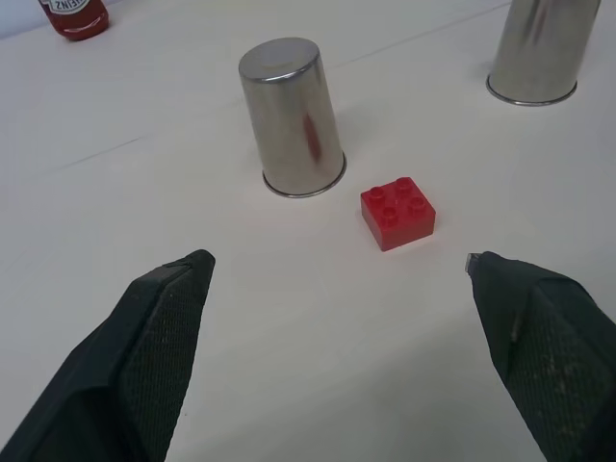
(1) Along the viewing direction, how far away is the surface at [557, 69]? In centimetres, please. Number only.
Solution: 24.1
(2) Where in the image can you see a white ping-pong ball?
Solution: not in view
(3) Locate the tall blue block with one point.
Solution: not in the image
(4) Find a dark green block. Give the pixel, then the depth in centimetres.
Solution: can't see any dark green block
